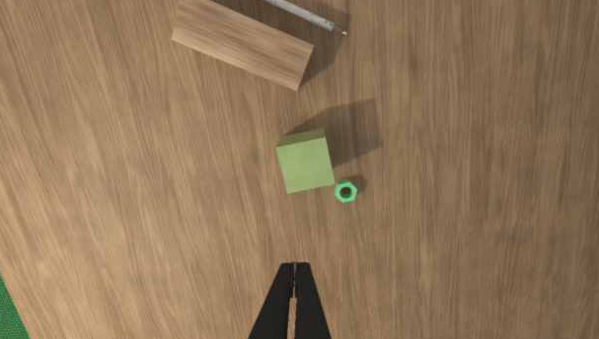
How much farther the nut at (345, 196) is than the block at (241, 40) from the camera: 8.5 centimetres.
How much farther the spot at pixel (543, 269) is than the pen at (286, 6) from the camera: 10.1 centimetres.
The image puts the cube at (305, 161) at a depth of 35.6 centimetres.
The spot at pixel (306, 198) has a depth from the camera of 43.0 centimetres.
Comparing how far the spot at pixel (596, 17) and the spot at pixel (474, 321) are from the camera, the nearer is the spot at pixel (596, 17).
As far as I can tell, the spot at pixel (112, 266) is 47.1 centimetres from the camera.
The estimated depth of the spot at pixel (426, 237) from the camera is 44.2 centimetres.
